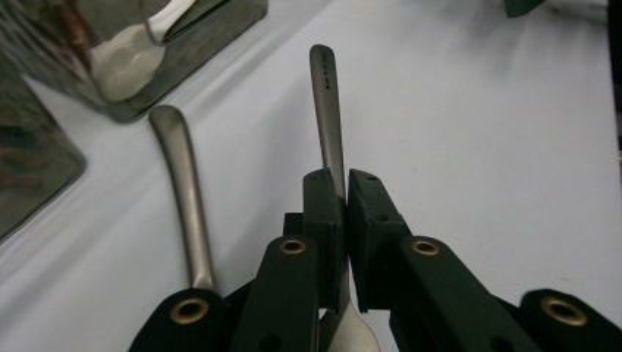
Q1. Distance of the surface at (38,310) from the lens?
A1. In this image, the depth of the surface at (38,310) is roughly 0.123 metres.

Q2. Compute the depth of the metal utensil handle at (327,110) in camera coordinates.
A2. In this image, the depth of the metal utensil handle at (327,110) is roughly 0.115 metres.

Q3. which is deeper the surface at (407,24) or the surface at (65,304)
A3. Comparing the surface at (407,24) with the surface at (65,304), the object at greater depth is the surface at (407,24).

